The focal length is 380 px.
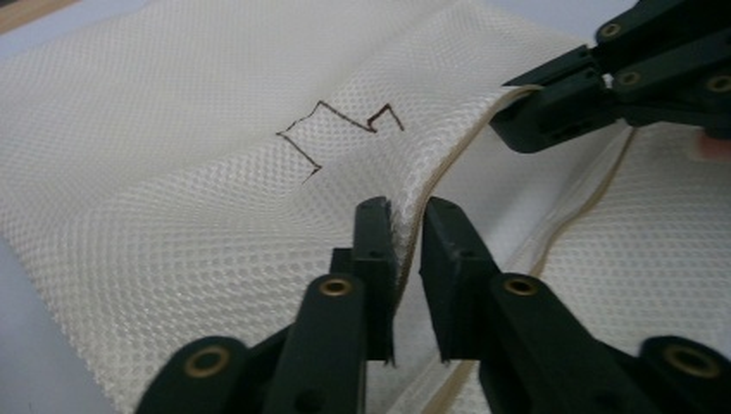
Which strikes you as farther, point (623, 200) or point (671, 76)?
point (623, 200)

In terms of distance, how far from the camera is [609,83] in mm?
123

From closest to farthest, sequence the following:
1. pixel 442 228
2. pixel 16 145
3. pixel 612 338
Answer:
pixel 442 228
pixel 612 338
pixel 16 145

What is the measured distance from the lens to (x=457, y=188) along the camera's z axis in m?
0.17

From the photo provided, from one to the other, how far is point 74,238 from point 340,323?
0.13m

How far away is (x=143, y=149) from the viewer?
0.20m

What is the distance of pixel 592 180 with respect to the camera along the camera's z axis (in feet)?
0.56

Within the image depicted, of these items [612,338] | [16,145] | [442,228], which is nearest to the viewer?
[442,228]

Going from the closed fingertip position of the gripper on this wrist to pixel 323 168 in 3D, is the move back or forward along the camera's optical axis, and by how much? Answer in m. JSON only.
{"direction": "forward", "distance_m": 0.069}

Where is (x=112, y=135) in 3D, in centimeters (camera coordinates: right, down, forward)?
(-13.9, -4.0, 20.4)

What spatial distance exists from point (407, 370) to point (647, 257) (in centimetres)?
10.2

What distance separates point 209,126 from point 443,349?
0.18 m

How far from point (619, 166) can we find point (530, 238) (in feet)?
0.19

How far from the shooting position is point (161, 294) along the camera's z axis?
11.6 centimetres

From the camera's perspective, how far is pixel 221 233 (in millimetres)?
137

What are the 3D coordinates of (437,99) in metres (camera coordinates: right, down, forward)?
(0.040, -0.060, 0.209)

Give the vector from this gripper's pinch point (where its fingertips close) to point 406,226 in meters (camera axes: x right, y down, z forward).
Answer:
(0.001, -0.002, -0.015)

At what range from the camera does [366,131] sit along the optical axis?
0.646 feet

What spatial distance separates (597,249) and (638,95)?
6.3 cm

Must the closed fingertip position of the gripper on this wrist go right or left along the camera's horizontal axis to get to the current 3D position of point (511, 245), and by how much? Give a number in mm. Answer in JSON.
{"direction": "right", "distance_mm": 52}

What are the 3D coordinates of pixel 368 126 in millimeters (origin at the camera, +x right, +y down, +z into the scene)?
(1, -43, 199)

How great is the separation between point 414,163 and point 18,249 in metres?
0.17

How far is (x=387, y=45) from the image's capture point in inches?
9.30

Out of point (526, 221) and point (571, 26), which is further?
point (571, 26)

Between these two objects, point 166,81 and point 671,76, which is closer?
point 671,76

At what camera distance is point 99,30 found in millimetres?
252

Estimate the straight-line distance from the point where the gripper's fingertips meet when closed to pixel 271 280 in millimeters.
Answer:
41
